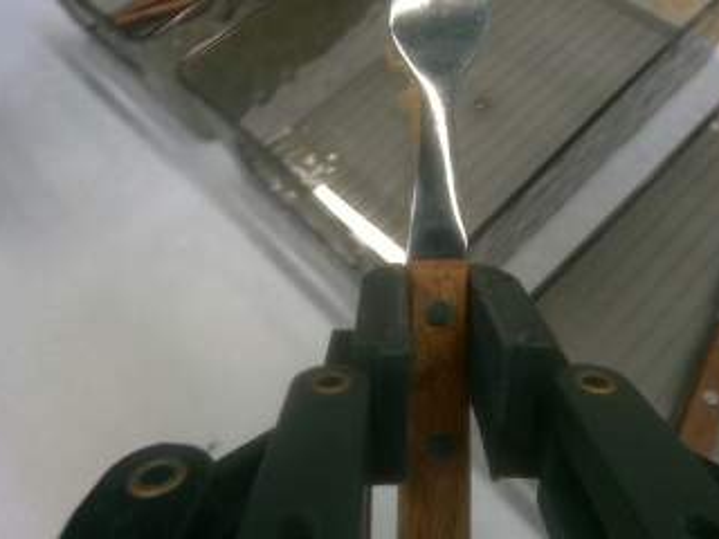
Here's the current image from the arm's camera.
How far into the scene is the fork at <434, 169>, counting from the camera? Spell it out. nine centimetres
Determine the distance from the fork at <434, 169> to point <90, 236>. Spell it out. twenty-six centimetres
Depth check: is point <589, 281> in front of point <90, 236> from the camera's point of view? yes
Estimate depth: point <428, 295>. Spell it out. nine centimetres
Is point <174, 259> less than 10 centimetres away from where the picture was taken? no
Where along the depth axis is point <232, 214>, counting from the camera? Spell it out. twenty-eight centimetres
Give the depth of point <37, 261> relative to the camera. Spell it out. twenty-eight centimetres
